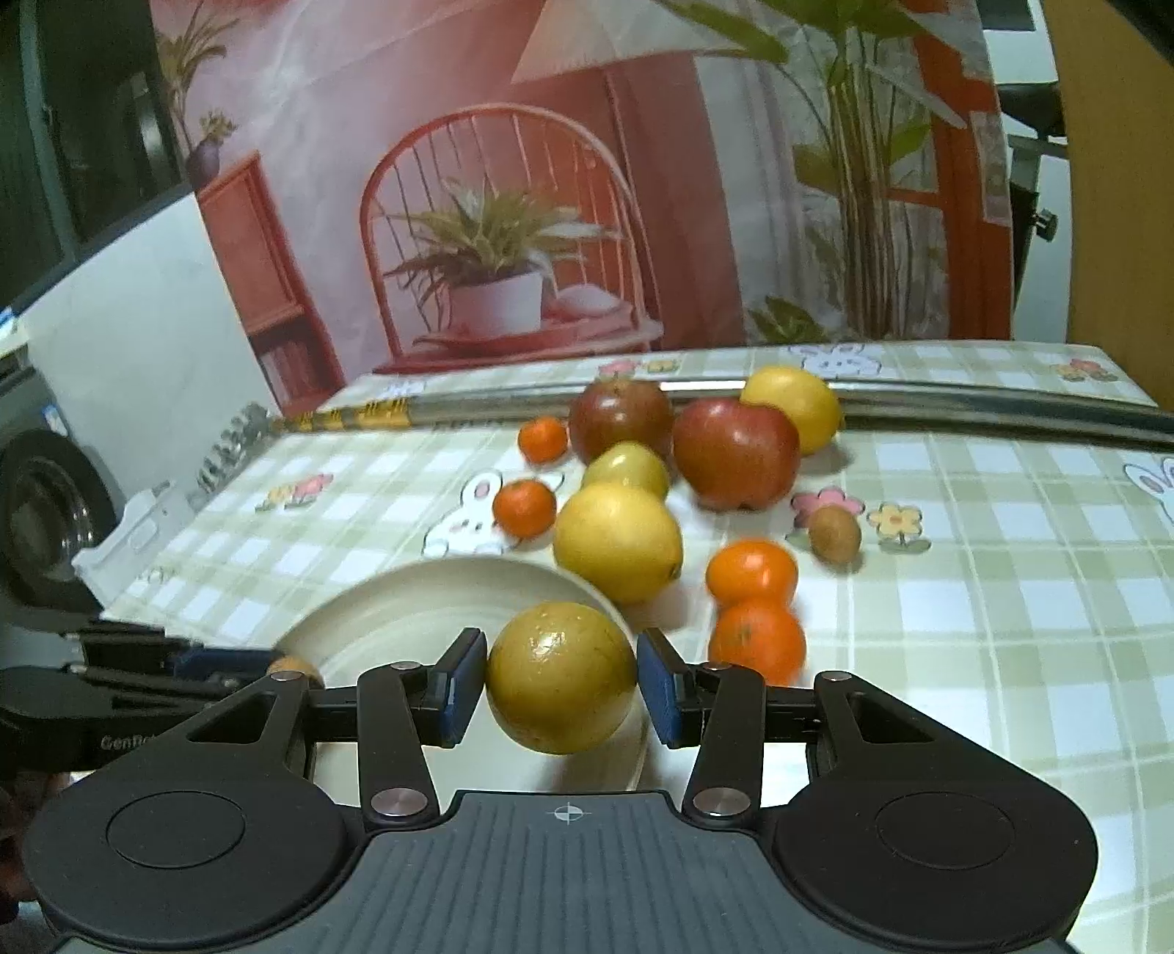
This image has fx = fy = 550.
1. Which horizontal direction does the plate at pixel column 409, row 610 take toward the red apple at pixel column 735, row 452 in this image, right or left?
right
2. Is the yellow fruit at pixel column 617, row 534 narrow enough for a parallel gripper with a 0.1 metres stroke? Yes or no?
yes
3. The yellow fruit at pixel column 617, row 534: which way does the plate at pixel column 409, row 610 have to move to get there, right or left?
right
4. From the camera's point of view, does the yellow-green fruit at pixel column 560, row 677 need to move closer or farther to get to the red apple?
farther
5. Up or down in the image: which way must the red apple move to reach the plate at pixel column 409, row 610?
down
